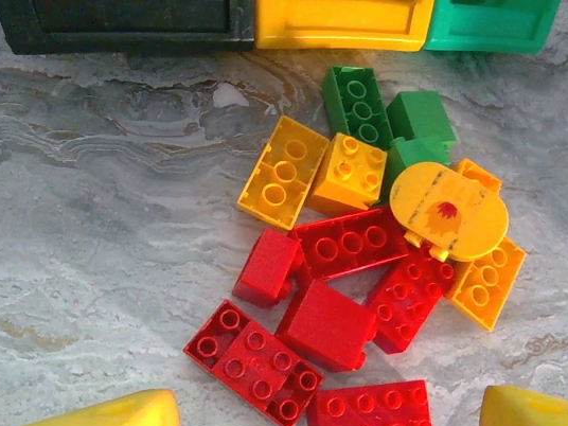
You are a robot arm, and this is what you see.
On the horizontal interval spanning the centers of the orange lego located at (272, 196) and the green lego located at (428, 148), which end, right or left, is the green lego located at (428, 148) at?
Right
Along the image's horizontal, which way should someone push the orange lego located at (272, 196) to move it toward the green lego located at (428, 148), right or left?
Right
